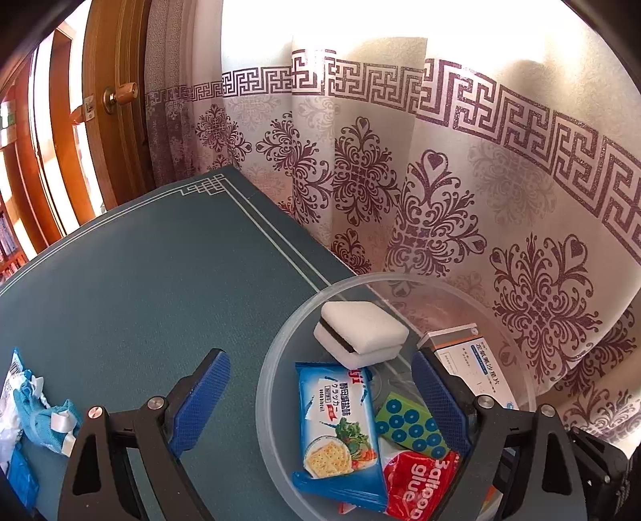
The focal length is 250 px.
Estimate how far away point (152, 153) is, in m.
0.58
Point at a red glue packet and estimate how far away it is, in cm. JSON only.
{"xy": [421, 481], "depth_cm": 10.6}
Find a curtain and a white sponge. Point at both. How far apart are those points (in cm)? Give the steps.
Curtain: at (461, 180), depth ≈ 15.5 cm
White sponge: at (361, 333), depth ≈ 15.2 cm
Gap across the image ≈ 13.6 cm
Depth gap = 15.5 - 15.2 = 0.3 cm
Distance = √(gap across the image² + depth gap²) = √(13.6² + 0.3²) = 13.6 cm
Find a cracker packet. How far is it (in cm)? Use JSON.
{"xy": [337, 433], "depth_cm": 12.5}
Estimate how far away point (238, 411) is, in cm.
15.4
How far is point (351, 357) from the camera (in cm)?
15.1
